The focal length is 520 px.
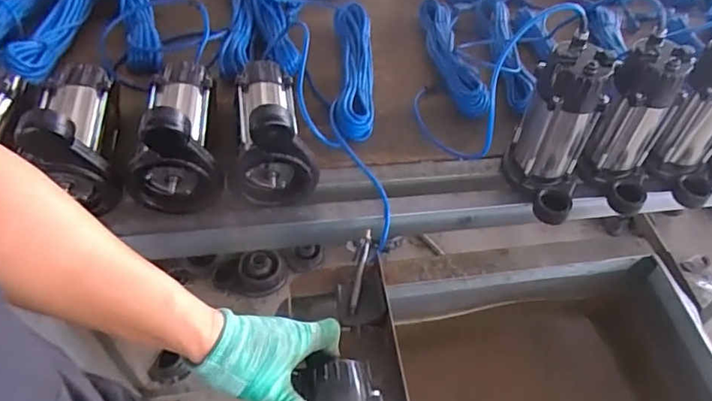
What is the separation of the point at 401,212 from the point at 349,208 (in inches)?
3.10

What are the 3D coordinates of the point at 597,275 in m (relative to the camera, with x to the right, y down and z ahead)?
(0.376, 0.116, 0.769)

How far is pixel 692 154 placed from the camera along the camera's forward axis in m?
0.80

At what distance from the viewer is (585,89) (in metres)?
0.65

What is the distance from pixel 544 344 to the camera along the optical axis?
802 mm

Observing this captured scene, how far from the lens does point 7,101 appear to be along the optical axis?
78.7 cm

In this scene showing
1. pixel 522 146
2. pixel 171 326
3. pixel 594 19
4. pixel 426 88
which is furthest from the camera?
pixel 594 19

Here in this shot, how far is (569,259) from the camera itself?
73.2 centimetres

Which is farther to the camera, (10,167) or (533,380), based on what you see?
(533,380)

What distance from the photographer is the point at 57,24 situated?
0.98m

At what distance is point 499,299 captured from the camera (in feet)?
2.56

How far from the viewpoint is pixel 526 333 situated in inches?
32.04

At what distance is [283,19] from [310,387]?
0.73 metres

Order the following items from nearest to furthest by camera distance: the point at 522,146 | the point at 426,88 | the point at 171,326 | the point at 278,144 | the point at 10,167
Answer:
the point at 10,167 < the point at 171,326 < the point at 278,144 < the point at 522,146 < the point at 426,88

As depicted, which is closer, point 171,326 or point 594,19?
point 171,326

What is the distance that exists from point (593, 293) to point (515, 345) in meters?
0.15

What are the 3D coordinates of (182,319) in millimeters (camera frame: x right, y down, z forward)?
(-144, 101, 461)

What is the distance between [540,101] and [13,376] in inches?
24.59

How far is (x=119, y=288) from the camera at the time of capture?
444 mm

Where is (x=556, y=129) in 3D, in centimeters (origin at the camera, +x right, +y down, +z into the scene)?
(28.7, -10.1, 71.7)

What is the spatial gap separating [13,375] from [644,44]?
76.8 cm

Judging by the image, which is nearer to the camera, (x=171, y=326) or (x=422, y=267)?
(x=171, y=326)

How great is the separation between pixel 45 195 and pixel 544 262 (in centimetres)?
59.8
